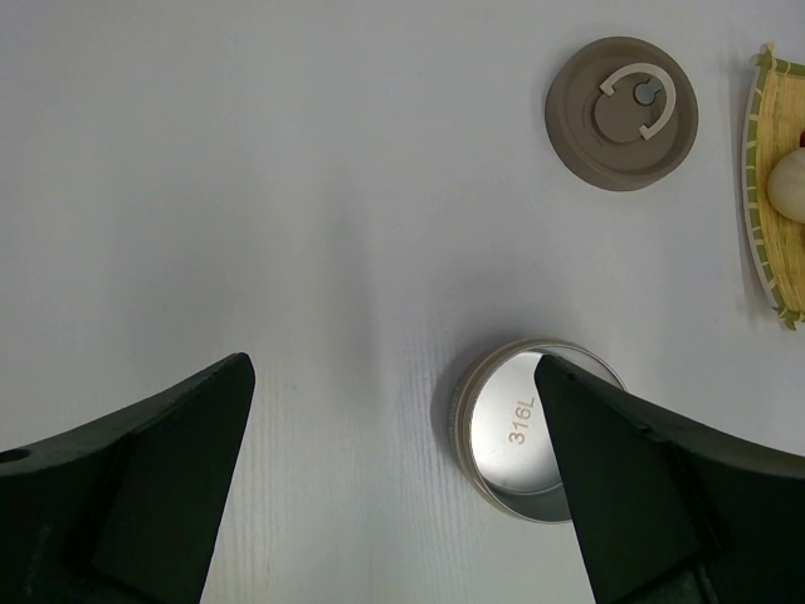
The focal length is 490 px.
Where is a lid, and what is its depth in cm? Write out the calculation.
Pixel: (621, 110)
Opposite edges: (568, 61), (674, 167)
Size in pixels = √((674 - 568)² + (167 - 61)²) = 150 px
True size ≈ 11.2 cm
Depth = focal length · true size / size in pixels = 490 · 11.2 / 150 = 36.6 cm
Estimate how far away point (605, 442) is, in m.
0.104
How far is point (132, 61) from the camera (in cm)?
33.4
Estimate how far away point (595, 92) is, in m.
0.365
